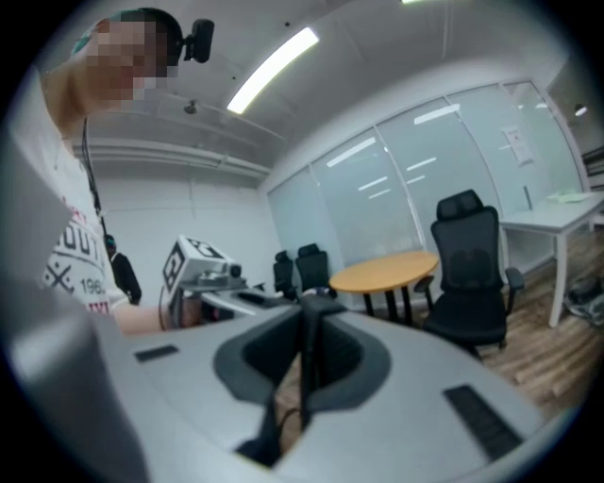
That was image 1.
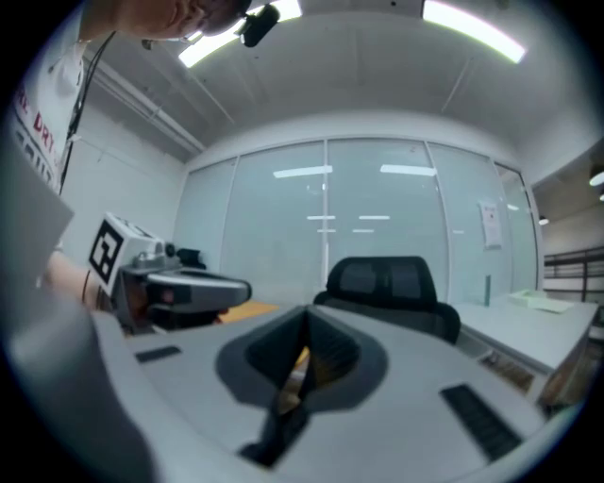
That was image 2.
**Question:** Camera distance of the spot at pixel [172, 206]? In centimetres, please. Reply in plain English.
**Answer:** From the look of it, the spot at pixel [172, 206] is 166 cm from the camera.

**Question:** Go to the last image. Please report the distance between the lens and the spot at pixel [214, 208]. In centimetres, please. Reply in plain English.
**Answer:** The distance between the lens and the spot at pixel [214, 208] is 147 cm.

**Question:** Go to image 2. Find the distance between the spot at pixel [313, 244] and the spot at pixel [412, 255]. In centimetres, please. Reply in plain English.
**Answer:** The vector from the spot at pixel [313, 244] to the spot at pixel [412, 255] has a length of 80 cm.

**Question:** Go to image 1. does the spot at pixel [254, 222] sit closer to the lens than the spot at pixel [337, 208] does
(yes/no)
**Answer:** No.

